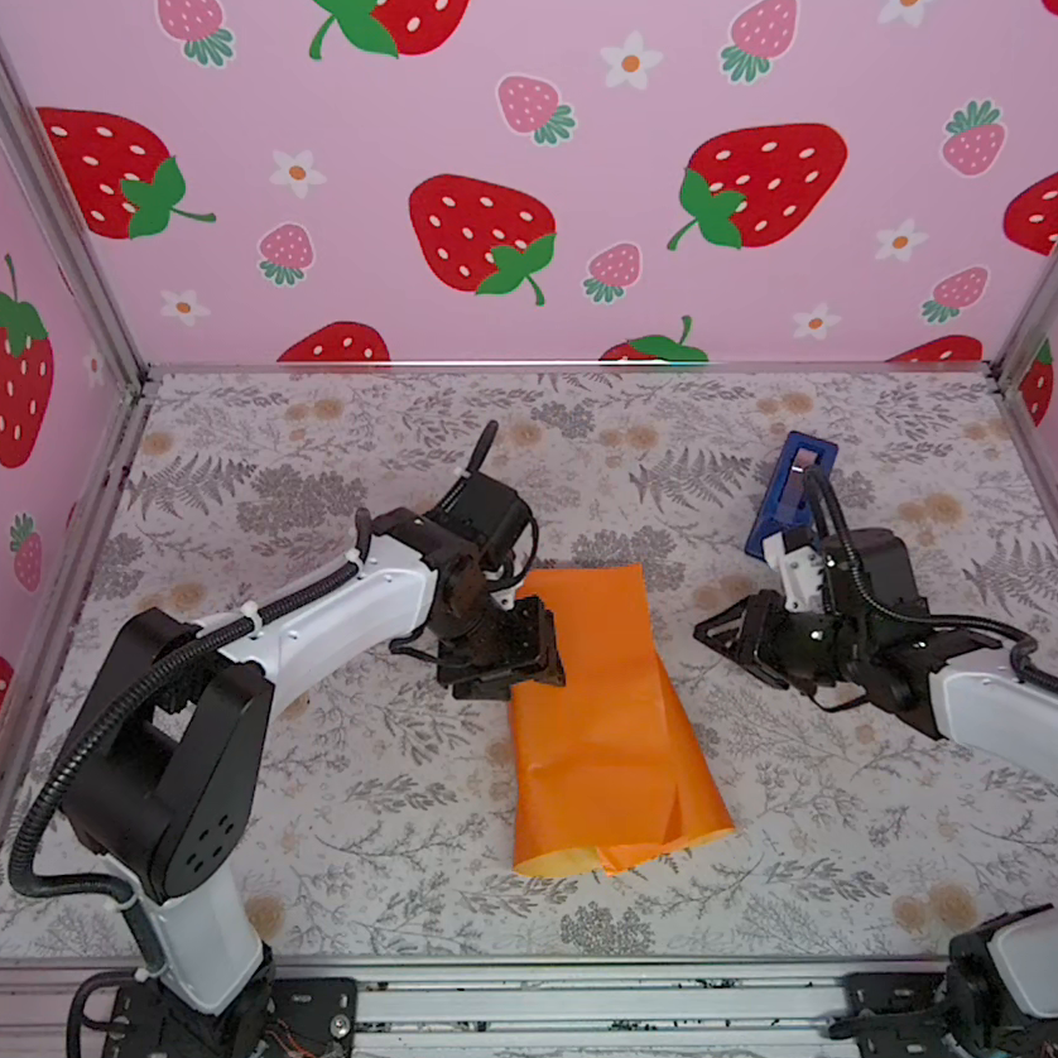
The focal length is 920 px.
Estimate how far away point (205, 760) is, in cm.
46.8
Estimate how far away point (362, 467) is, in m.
1.135
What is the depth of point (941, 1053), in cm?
74.2
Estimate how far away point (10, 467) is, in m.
1.002
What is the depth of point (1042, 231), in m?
1.117
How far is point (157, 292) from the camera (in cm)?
117.8
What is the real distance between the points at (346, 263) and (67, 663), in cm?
56.0
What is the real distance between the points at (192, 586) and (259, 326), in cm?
36.9
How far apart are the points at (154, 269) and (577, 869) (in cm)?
84.9
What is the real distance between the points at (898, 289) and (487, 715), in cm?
75.0
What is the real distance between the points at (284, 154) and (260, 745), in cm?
74.8
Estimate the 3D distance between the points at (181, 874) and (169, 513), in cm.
67.5
